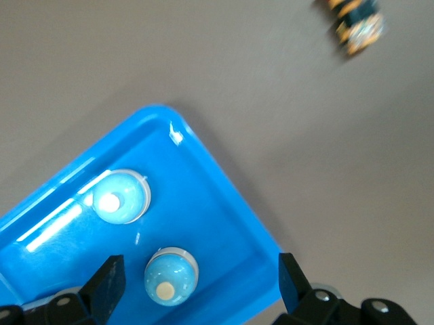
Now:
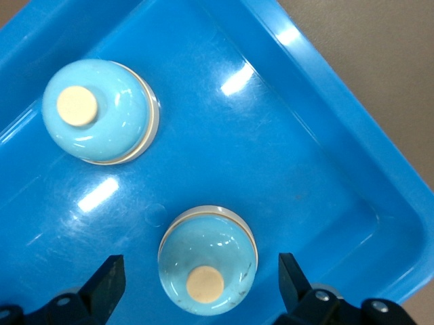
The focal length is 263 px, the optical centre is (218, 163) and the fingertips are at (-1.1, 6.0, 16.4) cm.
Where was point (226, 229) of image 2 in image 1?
[180, 263]
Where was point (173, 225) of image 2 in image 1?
[153, 257]
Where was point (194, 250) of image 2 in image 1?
[161, 273]
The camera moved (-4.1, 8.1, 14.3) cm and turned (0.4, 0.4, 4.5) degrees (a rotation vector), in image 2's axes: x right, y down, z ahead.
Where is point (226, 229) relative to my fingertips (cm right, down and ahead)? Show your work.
Match in image 1: (180, 263)
Lens distortion: small
Corrected for the turn = (180, 263) rotated by (-0.4, -0.4, -4.5) degrees = (186, 268)
Parallax in x = 186 - 226 = -40 px
Pixels from centre = 186 - 218 = -32 px
Depth = (focal length · move right - pixels from centre · move ahead) / parallax = (263 · (-4.1) - (-32) · 14.3) / (-40) = (-1078.3 - (-457.6)) / (-40) = -620.7 / (-40) = 15.5 cm
Right of the camera = (x - centre x) · depth / focal length = (226 - 218) · 15.5 / 263 = 0.5 cm
Down from the camera = (y - centre y) · depth / focal length = (229 - 163) · 15.5 / 263 = 3.9 cm
From the fingertips = (right, down, depth) - fingertips = (0.5, 3.9, 15.5) - (-1.1, 6.0, 16.4) = (1.6, -2.1, -0.9) cm
Would the fingertips close on that exact spot? no
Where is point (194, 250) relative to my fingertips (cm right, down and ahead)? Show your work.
Match in image 1: (161, 273)
Lens distortion: small, but the shift is too small to rely on once the turn is undone
Estimated depth ≈ 14.0 cm
Right of the camera = (x - centre x) · depth / focal length = (194 - 218) · 14.0 / 263 = -1.3 cm
Down from the camera = (y - centre y) · depth / focal length = (250 - 163) · 14.0 / 263 = 4.6 cm
From the fingertips = (right, down, depth) - fingertips = (-1.3, 4.6, 14.0) - (-1.1, 6.0, 16.4) = (-0.2, -1.4, -2.4) cm
Would the fingertips close on that exact spot? maybe
